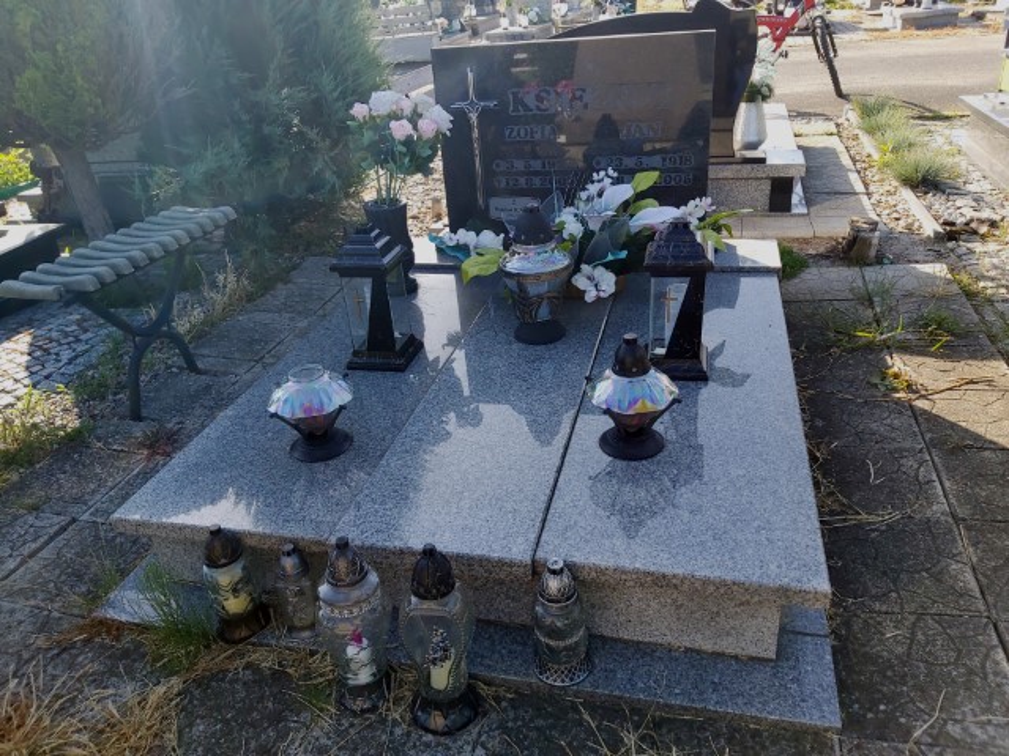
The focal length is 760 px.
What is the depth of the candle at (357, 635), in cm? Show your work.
Edges: (348, 538), (348, 709)
True span ~ 30.5 cm
Span in the image = 709 - 538 = 171 px
Depth = focal length * true span / span in the image = 760 * 30.5 / 171 = 135.6 cm
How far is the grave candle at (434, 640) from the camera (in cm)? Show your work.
Edges: (429, 543), (444, 735)
True span ~ 33.2 cm
Span in the image = sqrt((444 - 429)**2 + (735 - 543)**2) = 193 px
Depth = focal length * true span / span in the image = 760 * 33.2 / 193 = 130.7 cm
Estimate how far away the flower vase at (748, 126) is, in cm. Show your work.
Edges: (747, 101), (747, 155)
True span ~ 27.8 cm
Span in the image = 155 - 101 = 54 px
Depth = focal length * true span / span in the image = 760 * 27.8 / 54 = 391.3 cm
